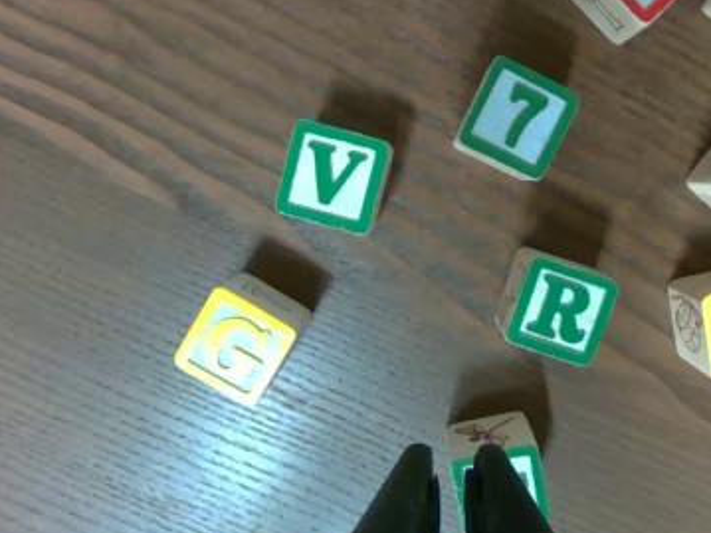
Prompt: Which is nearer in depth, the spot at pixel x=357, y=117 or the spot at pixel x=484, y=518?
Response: The spot at pixel x=484, y=518, by the look of it.

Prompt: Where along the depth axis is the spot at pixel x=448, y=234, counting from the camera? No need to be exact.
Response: It's about 23 cm away.

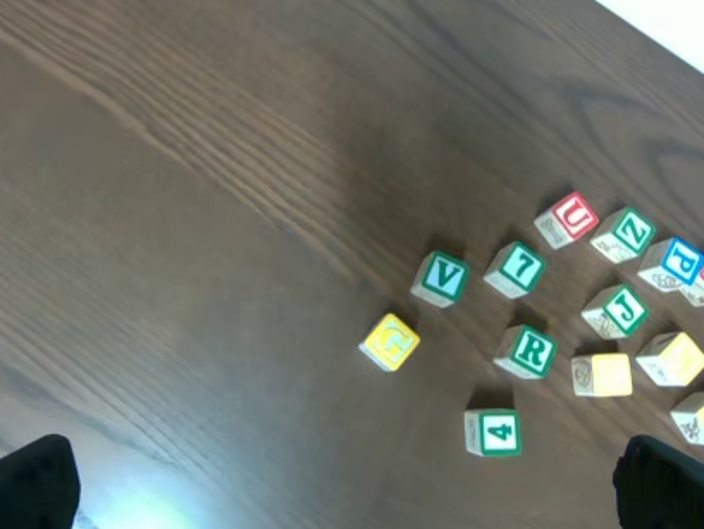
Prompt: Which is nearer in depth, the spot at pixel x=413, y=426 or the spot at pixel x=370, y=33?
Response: The spot at pixel x=413, y=426, by the look of it.

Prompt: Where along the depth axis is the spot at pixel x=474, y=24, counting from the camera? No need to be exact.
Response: It's about 49 cm away.

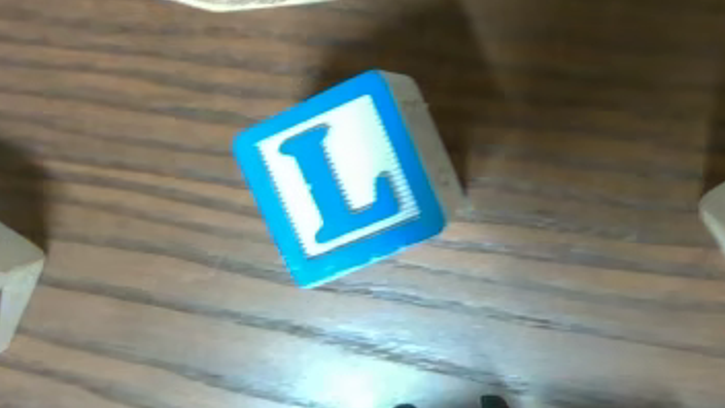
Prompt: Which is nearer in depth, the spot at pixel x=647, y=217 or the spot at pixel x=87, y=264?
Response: The spot at pixel x=647, y=217, by the look of it.

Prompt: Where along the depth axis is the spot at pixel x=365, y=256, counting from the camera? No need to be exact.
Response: It's about 12 cm away.

